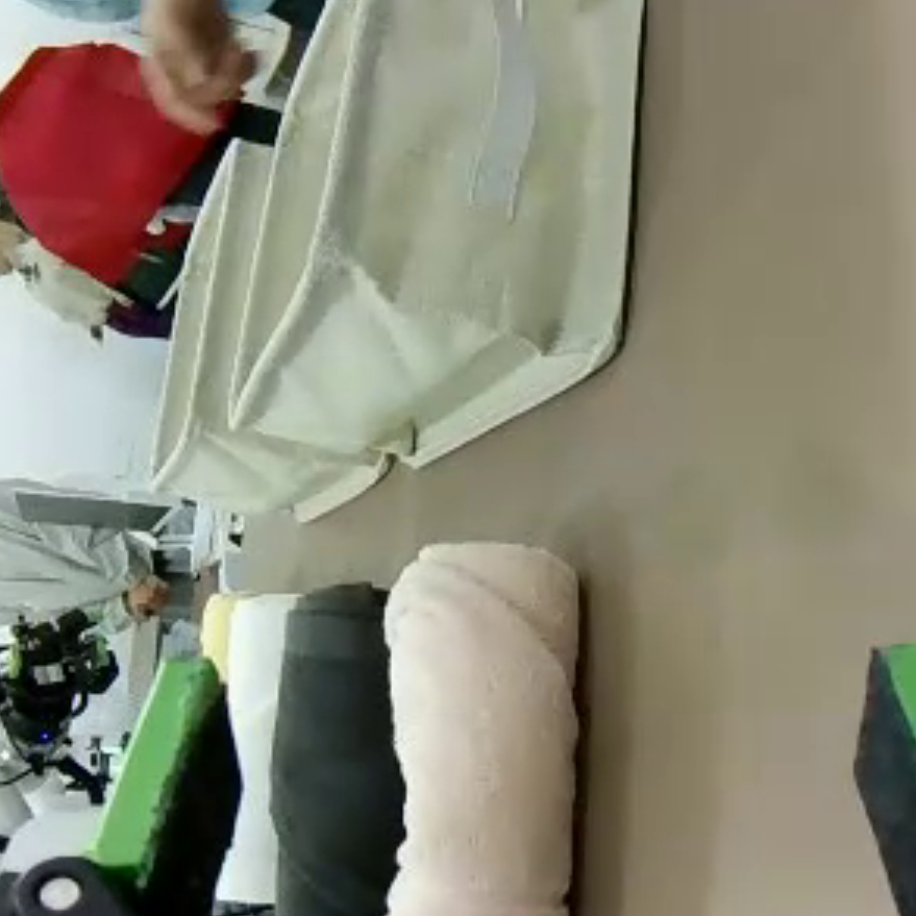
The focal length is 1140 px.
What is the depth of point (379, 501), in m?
0.757
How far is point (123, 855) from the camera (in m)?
0.106
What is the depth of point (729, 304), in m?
0.399
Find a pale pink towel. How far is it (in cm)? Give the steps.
Pixel: (476, 801)
Opposite edges: (404, 802), (573, 810)
Size in pixels = √((573 - 404)² + (810 - 802)²) = 169 px
Real size ≈ 6.4 cm
Distance = focal length × real size / size in pixels = 1140 × 6.4 / 169 = 43.2 cm
